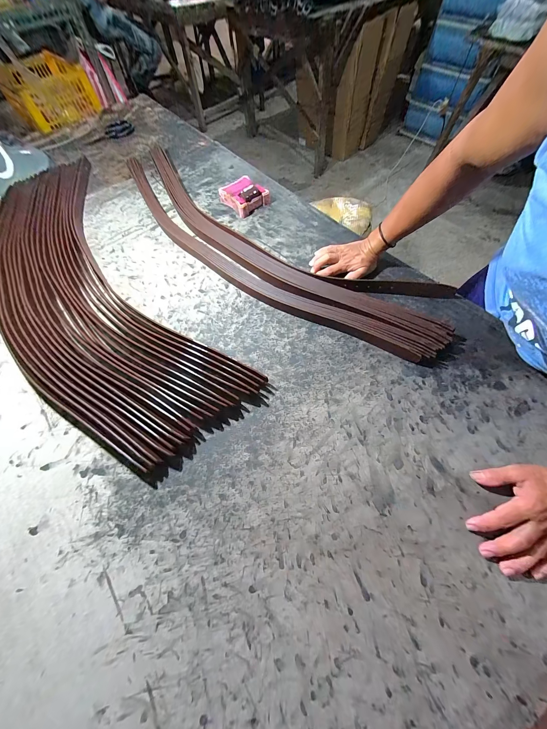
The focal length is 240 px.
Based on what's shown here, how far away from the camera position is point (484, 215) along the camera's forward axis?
1.564 metres

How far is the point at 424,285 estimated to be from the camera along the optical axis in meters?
0.495

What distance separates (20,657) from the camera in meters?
0.301

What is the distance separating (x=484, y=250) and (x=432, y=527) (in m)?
1.933

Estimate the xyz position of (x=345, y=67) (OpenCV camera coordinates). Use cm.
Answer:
(44.0, -181.3, 144.4)

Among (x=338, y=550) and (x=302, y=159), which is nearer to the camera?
(x=338, y=550)

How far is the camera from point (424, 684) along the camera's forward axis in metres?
0.276

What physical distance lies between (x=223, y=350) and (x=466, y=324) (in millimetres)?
495

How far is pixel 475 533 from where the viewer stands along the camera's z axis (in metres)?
0.334

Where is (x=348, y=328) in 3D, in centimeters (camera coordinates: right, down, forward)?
(14.9, -7.3, 47.1)

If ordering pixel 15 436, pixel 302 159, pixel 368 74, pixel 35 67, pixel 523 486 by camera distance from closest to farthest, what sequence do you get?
1. pixel 523 486
2. pixel 15 436
3. pixel 35 67
4. pixel 368 74
5. pixel 302 159

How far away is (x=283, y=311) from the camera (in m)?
0.526

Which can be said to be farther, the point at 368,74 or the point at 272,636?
the point at 368,74

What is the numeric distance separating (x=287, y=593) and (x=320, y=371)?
13.25 inches

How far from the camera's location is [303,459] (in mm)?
394

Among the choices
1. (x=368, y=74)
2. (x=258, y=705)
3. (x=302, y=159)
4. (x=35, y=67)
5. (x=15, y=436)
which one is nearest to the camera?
(x=258, y=705)

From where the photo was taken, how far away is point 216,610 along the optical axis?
316mm

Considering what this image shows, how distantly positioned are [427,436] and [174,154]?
1.139 metres

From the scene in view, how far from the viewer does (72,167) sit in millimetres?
756

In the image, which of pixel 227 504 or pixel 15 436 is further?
pixel 15 436

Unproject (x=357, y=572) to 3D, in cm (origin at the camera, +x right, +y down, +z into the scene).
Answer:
(11.5, 28.5, 32.4)

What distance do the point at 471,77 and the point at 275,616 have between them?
7.542 feet

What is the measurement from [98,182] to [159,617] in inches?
45.02
